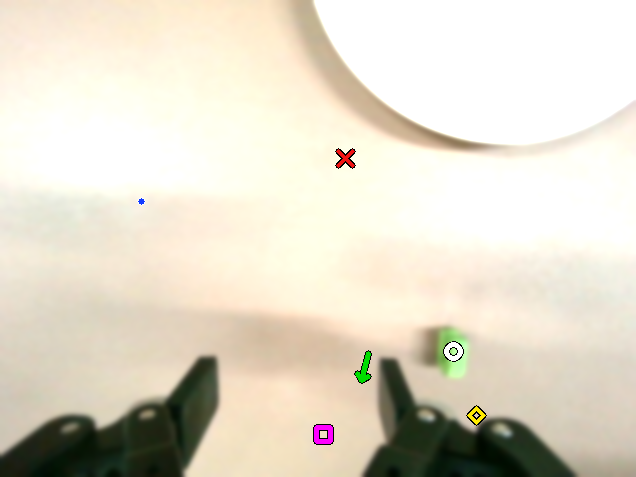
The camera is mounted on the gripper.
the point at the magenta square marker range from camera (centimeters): 22.9
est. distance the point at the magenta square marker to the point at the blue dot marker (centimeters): 17.3
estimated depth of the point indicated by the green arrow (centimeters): 22.7
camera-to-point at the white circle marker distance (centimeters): 20.7
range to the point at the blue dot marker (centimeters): 21.9
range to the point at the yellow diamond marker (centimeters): 22.9
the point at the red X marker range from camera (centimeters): 21.7
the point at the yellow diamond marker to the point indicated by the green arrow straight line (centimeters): 7.3
